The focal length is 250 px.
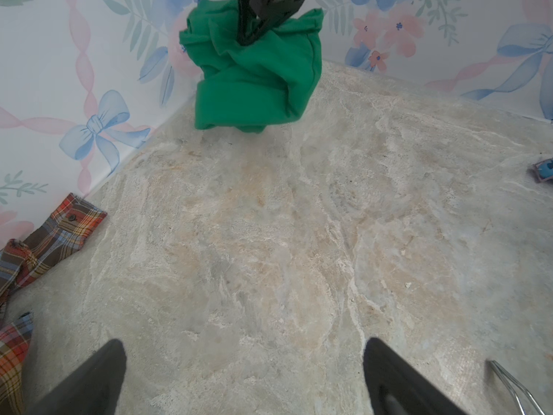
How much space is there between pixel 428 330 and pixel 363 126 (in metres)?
0.331

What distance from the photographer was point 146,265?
368 mm

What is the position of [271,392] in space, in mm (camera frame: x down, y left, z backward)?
(204, 8, -293)

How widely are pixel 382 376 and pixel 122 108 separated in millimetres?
553

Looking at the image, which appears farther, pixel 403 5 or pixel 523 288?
pixel 403 5

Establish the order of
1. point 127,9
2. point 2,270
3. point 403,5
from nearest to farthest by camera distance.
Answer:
point 2,270 → point 127,9 → point 403,5

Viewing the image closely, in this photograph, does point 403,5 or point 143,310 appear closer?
point 143,310

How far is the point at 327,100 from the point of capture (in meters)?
0.533

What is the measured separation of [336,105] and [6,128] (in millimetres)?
565

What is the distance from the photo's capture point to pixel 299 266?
0.365 meters

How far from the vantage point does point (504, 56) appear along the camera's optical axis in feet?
1.652

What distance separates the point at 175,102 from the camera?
55.5 cm

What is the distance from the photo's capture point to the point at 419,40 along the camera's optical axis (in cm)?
55.0

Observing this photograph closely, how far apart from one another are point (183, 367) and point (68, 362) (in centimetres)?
16.5

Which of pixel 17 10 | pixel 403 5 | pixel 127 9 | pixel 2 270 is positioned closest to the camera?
pixel 17 10

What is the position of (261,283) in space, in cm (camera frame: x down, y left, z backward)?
(10.2, 2.4, -35.4)

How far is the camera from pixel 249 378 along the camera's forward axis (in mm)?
299

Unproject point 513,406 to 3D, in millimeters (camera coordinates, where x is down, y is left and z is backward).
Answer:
(193, -244, -290)

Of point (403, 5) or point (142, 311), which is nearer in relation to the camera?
point (142, 311)

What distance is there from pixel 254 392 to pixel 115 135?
19.16 inches

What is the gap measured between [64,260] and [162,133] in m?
0.291

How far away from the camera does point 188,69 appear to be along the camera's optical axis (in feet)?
1.806

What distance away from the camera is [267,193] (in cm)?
42.6
